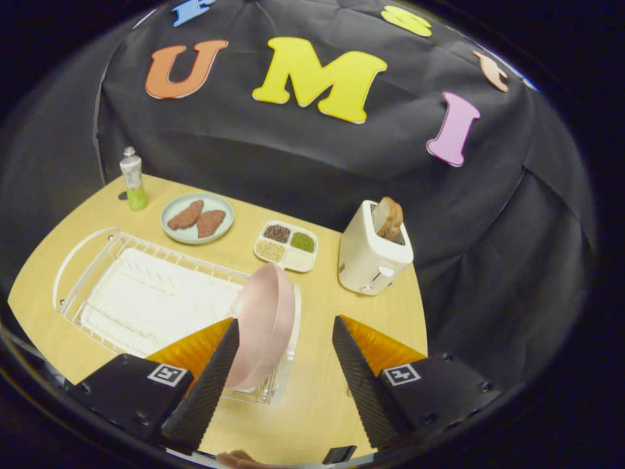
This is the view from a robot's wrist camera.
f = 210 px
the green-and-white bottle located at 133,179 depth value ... 382 millimeters
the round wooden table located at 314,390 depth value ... 287 millimeters
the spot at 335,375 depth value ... 325 millimeters
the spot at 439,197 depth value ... 659 millimeters
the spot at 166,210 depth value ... 489 millimeters
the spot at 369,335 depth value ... 113 millimeters
